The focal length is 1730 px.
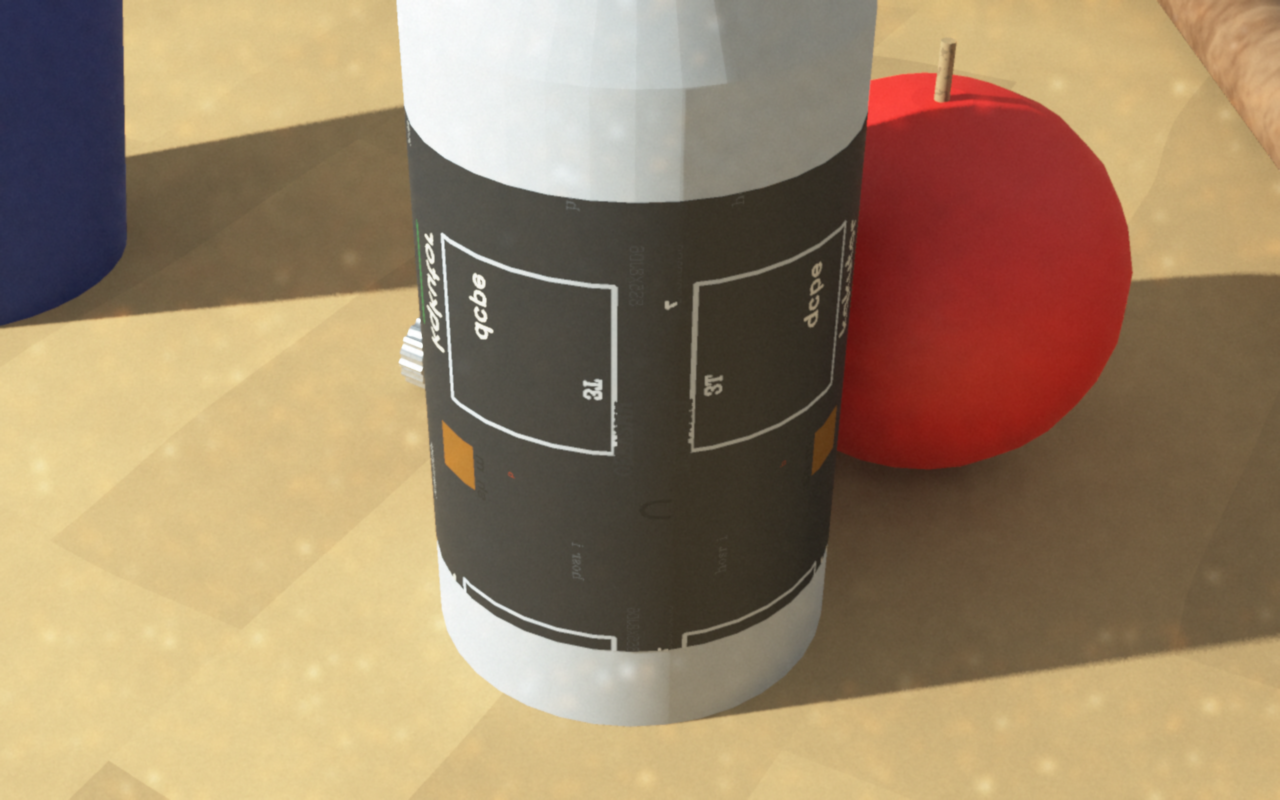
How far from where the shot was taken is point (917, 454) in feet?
0.939

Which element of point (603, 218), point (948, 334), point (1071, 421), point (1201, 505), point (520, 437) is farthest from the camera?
point (1071, 421)

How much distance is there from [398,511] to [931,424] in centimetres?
9.1

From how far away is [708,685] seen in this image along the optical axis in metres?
0.253

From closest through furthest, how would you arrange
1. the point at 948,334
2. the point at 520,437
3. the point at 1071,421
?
the point at 520,437
the point at 948,334
the point at 1071,421

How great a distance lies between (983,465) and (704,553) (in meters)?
0.088

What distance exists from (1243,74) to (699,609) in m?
0.234

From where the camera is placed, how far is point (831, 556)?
11.31 inches

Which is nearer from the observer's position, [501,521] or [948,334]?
[501,521]

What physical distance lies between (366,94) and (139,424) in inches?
5.61

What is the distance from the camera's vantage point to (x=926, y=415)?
0.276 metres

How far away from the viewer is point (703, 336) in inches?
8.56

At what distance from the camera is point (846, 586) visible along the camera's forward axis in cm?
28.1

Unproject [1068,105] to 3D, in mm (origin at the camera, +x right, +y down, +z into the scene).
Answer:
(106, -73, 430)

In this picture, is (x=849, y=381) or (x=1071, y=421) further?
(x=1071, y=421)

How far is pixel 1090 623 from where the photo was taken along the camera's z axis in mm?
275

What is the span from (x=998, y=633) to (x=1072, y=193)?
0.231 feet

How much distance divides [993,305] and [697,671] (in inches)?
2.86

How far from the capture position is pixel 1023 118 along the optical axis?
280mm

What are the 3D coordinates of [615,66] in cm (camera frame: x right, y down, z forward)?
(-0.3, -3.8, 19.7)

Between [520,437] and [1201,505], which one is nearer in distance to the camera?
[520,437]

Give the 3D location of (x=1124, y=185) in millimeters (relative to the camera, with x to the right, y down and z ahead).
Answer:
(111, -49, 396)

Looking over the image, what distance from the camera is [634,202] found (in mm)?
205
